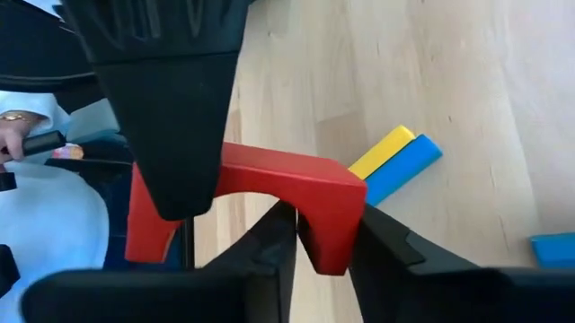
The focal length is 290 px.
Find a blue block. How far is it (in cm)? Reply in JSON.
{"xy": [418, 155], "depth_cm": 18.6}
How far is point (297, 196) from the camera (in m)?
0.082
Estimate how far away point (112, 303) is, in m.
0.036
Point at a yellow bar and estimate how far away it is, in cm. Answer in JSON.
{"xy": [398, 138], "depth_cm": 19.5}
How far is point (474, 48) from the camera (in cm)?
19.4
